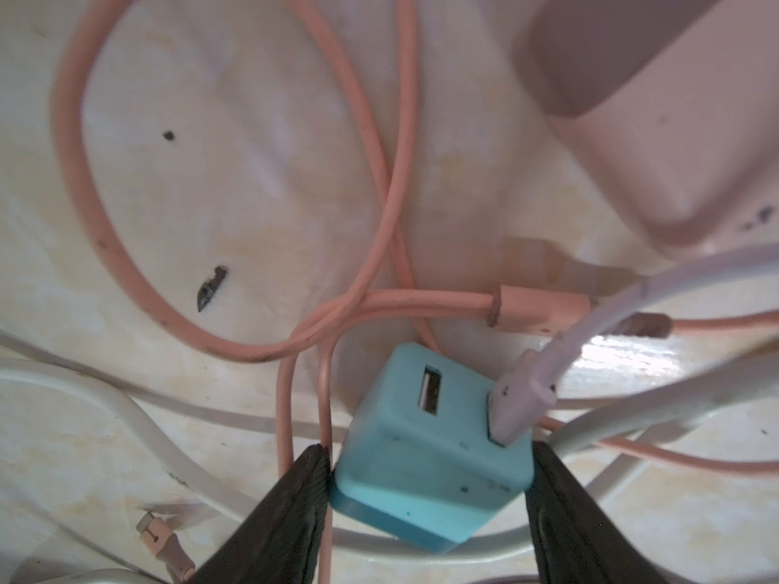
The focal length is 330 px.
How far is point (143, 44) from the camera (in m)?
0.070
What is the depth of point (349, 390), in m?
0.106
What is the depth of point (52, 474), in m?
0.145
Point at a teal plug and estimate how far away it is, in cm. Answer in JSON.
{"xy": [424, 479], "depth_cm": 7.5}
